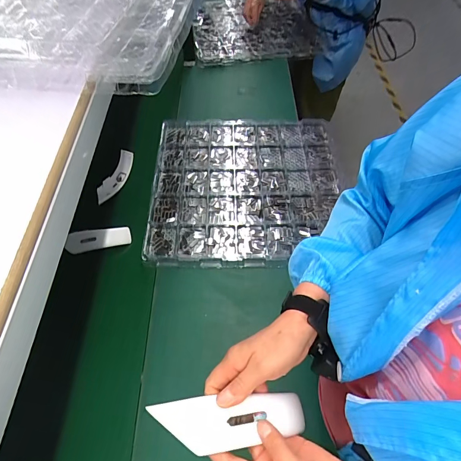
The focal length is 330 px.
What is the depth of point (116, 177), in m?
0.89
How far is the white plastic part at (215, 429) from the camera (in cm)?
34.0
